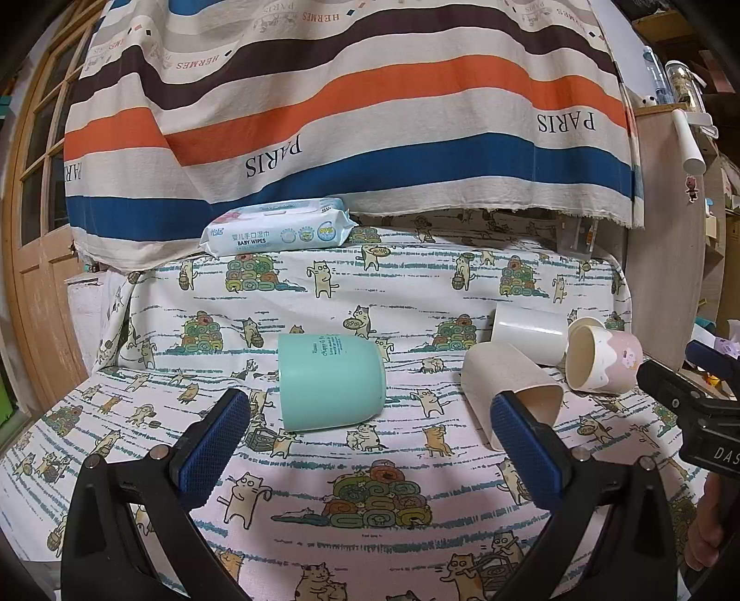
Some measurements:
depth reading for the tabletop near (370, 509) (centimetres)	16.5
depth reading for the mint cup near (329, 382) (centimetres)	22.0
depth reading for pixel (237, 150) (centimetres)	36.8
depth reading for pixel (348, 189) (centimetres)	42.1
depth reading for pixel (279, 473) (centimetres)	19.4
depth reading for pixel (198, 223) (centimetres)	38.5
range to pixel (478, 249) (centimetres)	40.6
